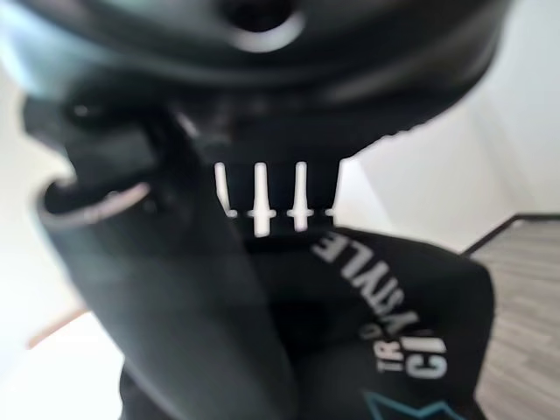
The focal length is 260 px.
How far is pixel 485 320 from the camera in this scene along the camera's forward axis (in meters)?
0.073

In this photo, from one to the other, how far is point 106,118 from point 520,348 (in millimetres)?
1317

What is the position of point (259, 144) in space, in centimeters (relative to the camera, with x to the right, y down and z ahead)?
(-0.5, -1.9, 6.7)

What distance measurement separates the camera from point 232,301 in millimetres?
63

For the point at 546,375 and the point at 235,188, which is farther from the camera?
the point at 546,375

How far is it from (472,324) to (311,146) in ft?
0.212

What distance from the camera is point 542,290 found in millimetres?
1050

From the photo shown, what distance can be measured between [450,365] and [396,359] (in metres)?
0.013

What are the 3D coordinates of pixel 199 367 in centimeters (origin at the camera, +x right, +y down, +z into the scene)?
(-1.8, 3.4, 6.1)

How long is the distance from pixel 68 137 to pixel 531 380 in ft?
4.051

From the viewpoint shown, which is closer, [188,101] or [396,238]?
[188,101]

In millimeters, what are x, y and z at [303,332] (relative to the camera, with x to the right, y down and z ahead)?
(7, 32, 75)

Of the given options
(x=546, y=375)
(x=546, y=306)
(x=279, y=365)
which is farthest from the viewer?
(x=546, y=306)

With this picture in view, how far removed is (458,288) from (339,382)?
0.043 meters

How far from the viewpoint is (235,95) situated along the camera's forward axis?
0.182 ft

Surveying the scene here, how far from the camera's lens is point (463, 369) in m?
0.067

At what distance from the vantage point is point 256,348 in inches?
2.56

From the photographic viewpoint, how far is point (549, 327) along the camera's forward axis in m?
0.912

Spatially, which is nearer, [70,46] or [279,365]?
[70,46]

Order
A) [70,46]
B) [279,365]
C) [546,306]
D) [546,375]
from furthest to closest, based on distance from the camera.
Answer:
[546,306], [546,375], [279,365], [70,46]

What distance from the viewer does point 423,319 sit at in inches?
2.89

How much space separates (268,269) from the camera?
7.7 cm

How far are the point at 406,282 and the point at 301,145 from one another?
5.0cm
